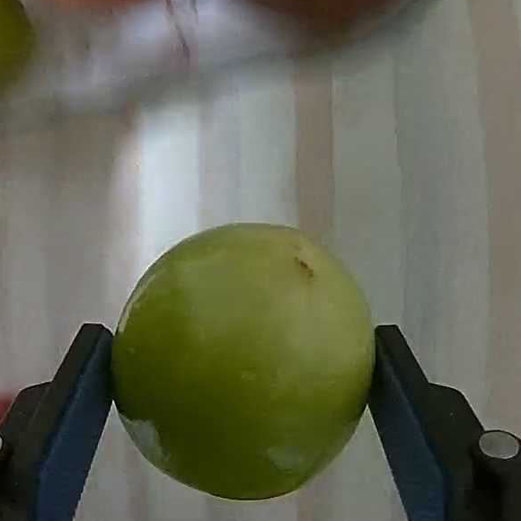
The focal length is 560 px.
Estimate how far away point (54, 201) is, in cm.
24.2
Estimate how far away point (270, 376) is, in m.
0.094
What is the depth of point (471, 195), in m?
0.164
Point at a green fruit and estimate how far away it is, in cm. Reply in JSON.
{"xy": [243, 352], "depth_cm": 9.5}
